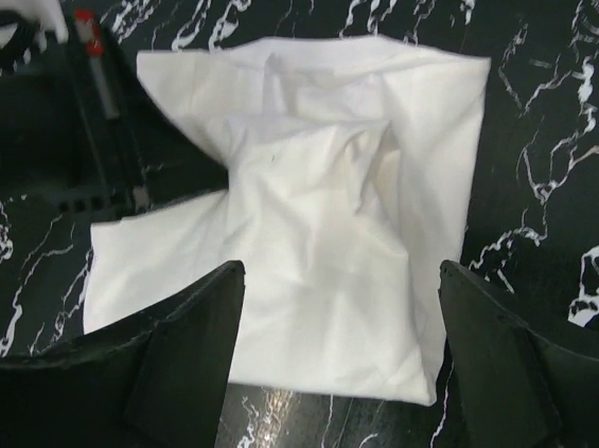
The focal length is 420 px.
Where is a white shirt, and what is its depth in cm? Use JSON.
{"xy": [318, 224], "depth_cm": 24.5}
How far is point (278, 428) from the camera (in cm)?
28.2
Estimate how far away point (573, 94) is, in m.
0.295
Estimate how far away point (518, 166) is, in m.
0.291
